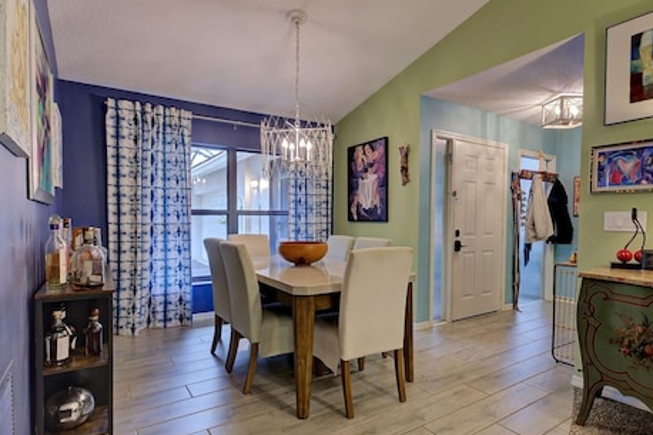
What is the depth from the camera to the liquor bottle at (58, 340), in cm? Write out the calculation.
Opposite edges: (59, 306), (60, 365)
Actual size parallel to the image plane: about 26.8 cm
Apparent size = sqrt((60 - 59)^2 + (365 - 306)^2) = 59 px
Focal length: about 380 px
Distance = focal length * actual size / apparent size = 380 * 26.8 / 59 = 172.6 cm
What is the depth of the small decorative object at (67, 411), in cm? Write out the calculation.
Opposite edges: (45, 407), (95, 407)
Actual size parallel to the image plane: about 24.1 cm
Apparent size = 95 - 45 = 50 px
Distance = focal length * actual size / apparent size = 380 * 24.1 / 50 = 183.2 cm
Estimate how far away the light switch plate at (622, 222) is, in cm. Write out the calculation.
Opposite edges: (603, 221), (647, 221)
Actual size parallel to the image plane: about 28.7 cm
Apparent size = 647 - 603 = 44 px
Distance = focal length * actual size / apparent size = 380 * 28.7 / 44 = 247.9 cm
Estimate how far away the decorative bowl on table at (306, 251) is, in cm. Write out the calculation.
Opposite edges: (278, 252), (327, 252)
Actual size parallel to the image plane: about 36.9 cm
Apparent size = 327 - 278 = 49 px
Distance = focal length * actual size / apparent size = 380 * 36.9 / 49 = 286.2 cm
